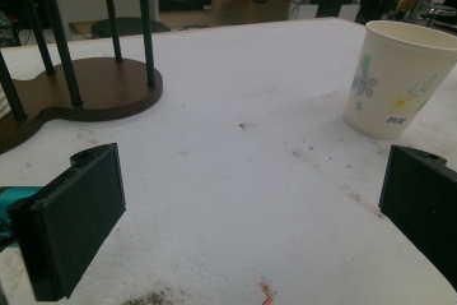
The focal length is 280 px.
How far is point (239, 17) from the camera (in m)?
2.401
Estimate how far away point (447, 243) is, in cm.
6.9
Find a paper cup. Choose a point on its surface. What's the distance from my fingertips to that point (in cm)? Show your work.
Where the fingertips would meet: pixel (250, 170), depth ~ 11.4 cm
Paper cup: pixel (411, 54), depth ~ 18.8 cm
Ahead = object depth - fingertip depth = 18.8 - 11.4 = 7.4 cm
Right of the fingertips ~ 11.8 cm
Down from the fingertips ~ -7.4 cm
Straight-line distance = sqrt(ahead**2 + right**2 + down**2) = sqrt(7.4**2 + 11.8**2 + (-7.4)**2) = 15.8 cm
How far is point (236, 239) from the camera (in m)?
0.144
